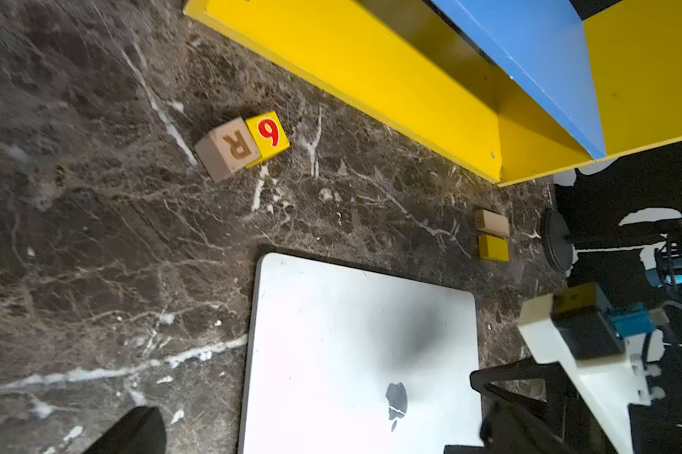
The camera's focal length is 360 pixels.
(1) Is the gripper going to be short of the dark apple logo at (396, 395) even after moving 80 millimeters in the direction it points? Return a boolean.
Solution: true
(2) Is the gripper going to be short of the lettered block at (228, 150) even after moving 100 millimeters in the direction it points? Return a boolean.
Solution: true
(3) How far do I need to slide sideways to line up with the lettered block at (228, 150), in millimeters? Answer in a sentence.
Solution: The sideways correction needed to align the end effector with the lettered block at (228, 150) is 66 millimeters to the left.
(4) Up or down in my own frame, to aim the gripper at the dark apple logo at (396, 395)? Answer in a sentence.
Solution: To aim directly at the dark apple logo at (396, 395), the end effector must shift, in its own frame, down.
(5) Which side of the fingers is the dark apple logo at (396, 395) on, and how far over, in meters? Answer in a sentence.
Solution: The lateral offset of the dark apple logo at (396, 395) from the gripper fingertips is 0.067 meters to the right.
